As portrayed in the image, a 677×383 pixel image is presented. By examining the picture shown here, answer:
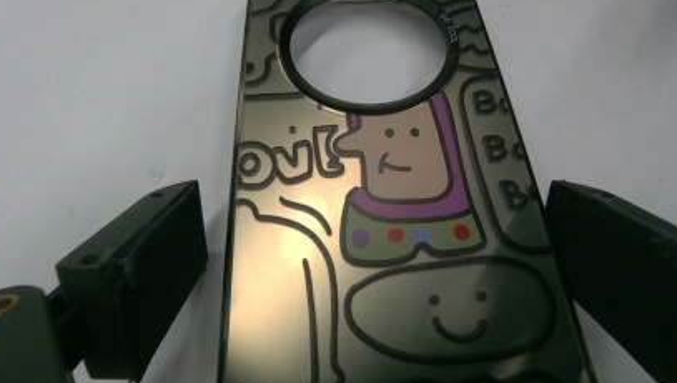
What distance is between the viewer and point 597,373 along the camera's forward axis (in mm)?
85

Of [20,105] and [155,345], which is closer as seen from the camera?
[155,345]

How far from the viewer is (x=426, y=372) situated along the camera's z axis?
7.5cm

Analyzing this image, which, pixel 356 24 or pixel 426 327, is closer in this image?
pixel 426 327

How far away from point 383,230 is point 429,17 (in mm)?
80

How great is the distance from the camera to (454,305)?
0.263 feet

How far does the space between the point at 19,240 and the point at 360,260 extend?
0.317 ft

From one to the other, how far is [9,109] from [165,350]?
3.95 inches

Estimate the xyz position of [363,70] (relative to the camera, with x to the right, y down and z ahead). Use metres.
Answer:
(0.009, -0.042, 0.125)

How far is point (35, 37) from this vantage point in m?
0.133

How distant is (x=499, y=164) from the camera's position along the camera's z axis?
95 mm

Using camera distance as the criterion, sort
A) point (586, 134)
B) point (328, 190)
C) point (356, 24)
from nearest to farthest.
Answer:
point (328, 190), point (586, 134), point (356, 24)

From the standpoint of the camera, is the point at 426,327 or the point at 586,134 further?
the point at 586,134

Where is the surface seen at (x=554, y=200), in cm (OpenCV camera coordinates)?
(5.1, 0.2, 8.6)

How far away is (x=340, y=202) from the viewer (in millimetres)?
91

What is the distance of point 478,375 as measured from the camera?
0.074m

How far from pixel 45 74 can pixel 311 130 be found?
4.05 inches

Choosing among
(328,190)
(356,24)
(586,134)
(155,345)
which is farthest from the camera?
(356,24)

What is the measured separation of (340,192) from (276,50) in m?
0.053

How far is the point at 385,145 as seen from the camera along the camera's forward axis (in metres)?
0.097

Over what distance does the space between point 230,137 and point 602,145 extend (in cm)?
11.6

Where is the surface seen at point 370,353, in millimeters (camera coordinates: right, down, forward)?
(7, 34, 76)

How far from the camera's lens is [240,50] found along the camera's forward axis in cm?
12.9
